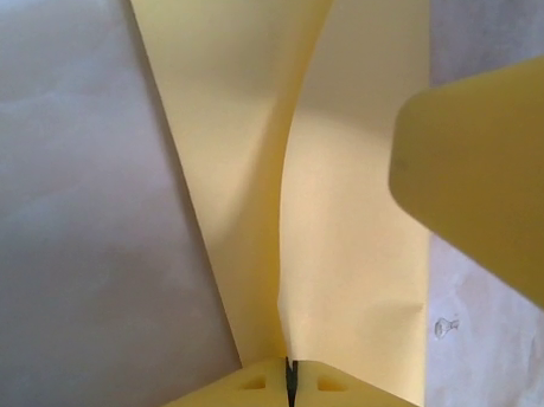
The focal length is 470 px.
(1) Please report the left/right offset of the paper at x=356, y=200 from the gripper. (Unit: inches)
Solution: 0.6 in right.
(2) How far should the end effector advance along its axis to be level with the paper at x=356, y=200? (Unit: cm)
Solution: 3.4 cm.
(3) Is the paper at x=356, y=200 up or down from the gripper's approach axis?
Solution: Up.
